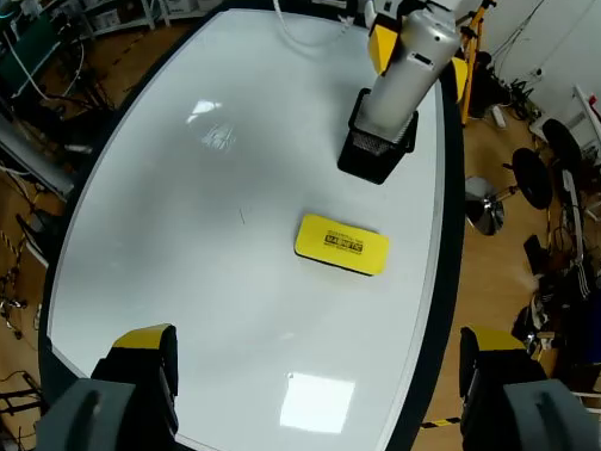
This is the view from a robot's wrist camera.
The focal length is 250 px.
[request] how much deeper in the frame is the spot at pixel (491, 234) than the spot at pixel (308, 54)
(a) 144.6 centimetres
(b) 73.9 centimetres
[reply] b
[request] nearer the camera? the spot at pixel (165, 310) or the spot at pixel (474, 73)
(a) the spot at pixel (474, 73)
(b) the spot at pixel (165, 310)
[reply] b
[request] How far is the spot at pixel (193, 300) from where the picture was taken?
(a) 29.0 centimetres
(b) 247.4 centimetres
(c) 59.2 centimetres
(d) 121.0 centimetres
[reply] a
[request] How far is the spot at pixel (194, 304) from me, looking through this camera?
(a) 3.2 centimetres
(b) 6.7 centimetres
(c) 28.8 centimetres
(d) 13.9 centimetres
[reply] c
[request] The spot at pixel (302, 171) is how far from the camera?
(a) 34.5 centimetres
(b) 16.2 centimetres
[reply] a
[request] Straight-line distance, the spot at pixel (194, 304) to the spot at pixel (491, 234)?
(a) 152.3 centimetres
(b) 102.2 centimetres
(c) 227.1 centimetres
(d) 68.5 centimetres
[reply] a
